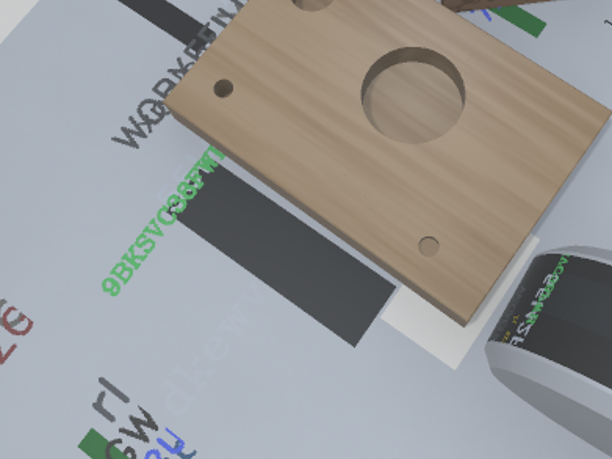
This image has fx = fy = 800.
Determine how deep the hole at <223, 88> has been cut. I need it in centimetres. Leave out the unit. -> 1.2
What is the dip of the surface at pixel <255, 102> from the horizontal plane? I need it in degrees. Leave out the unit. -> 0
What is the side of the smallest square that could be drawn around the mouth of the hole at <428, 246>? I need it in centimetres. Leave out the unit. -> 0.6
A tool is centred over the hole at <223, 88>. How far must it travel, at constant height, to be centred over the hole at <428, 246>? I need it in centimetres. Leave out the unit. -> 8.3
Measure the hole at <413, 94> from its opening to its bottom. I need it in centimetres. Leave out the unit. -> 1.2
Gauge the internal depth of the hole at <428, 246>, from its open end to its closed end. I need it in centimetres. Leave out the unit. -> 0.3
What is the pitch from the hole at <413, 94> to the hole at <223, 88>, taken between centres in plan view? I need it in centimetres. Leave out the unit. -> 6.1
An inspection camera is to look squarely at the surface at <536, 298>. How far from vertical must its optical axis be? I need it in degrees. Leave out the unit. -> 65
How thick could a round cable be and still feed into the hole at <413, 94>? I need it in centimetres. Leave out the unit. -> 3.3
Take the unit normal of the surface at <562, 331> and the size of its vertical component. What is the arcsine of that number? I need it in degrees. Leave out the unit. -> 45
